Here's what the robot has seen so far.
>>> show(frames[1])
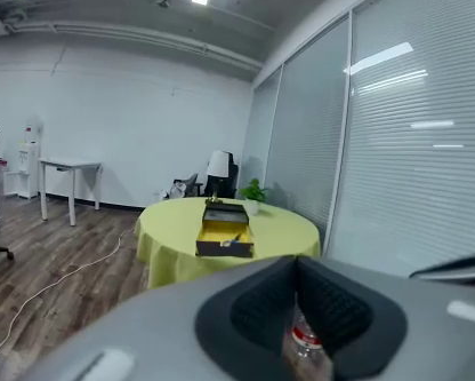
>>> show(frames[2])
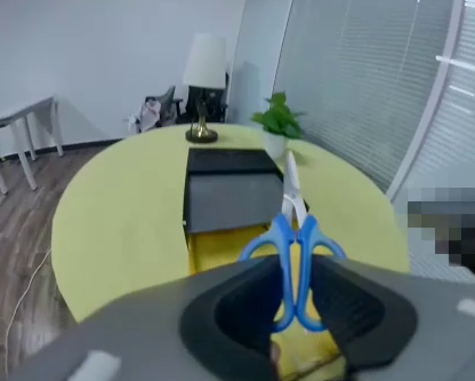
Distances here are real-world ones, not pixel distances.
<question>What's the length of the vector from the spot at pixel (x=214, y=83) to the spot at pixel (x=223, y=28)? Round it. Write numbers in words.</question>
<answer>Two hundred seven centimetres</answer>
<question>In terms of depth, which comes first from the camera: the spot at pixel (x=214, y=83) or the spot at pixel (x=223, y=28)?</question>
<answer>The spot at pixel (x=214, y=83)</answer>
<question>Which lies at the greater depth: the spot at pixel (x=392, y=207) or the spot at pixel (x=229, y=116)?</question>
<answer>The spot at pixel (x=229, y=116)</answer>
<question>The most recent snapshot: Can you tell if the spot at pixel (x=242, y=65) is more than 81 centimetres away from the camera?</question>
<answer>Yes</answer>
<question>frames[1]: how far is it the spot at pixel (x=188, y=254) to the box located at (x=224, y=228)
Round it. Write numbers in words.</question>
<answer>Twenty-five centimetres</answer>
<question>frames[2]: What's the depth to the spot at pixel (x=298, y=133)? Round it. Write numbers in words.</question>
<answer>Fifty-four centimetres</answer>
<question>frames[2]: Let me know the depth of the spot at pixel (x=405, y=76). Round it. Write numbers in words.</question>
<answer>Thirty-six centimetres</answer>
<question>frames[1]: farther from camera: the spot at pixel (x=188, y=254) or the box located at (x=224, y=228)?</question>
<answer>The box located at (x=224, y=228)</answer>
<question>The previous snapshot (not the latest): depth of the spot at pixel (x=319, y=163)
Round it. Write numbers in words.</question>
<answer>One hundred nine centimetres</answer>
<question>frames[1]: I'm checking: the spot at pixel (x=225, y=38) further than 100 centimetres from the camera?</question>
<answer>Yes</answer>
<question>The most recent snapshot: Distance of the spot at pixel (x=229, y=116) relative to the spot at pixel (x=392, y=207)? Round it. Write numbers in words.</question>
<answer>Two hundred nineteen centimetres</answer>
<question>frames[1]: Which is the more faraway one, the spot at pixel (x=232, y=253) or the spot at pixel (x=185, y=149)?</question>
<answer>The spot at pixel (x=185, y=149)</answer>
